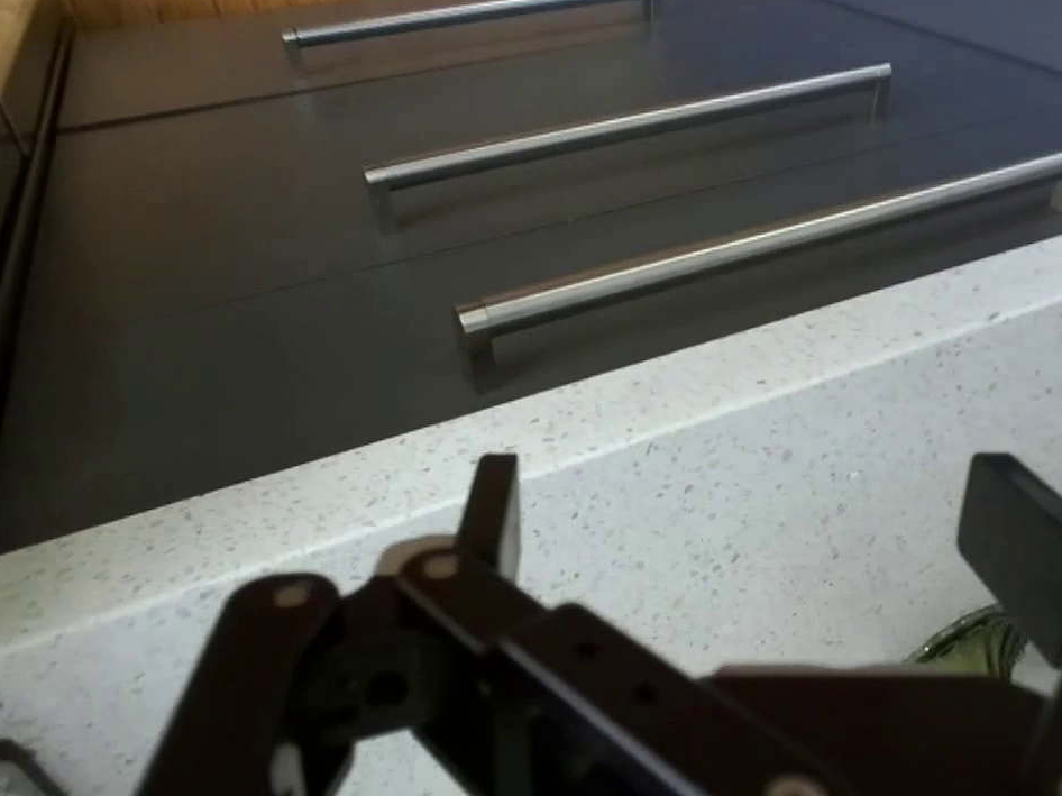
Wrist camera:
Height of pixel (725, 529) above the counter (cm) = 0.0
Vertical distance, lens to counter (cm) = 17.8
